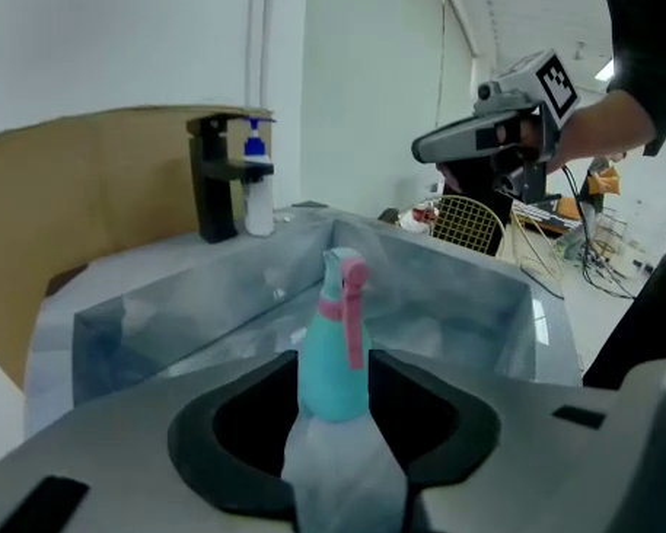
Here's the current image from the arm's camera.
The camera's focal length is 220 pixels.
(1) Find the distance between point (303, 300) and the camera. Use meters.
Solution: 0.402 m
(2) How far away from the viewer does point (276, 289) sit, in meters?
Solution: 0.371 m
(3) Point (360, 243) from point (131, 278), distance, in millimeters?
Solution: 356 mm
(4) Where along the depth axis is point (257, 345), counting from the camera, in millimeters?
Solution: 303 mm
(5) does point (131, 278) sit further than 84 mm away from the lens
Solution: Yes
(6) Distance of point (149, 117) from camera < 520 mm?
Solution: Yes
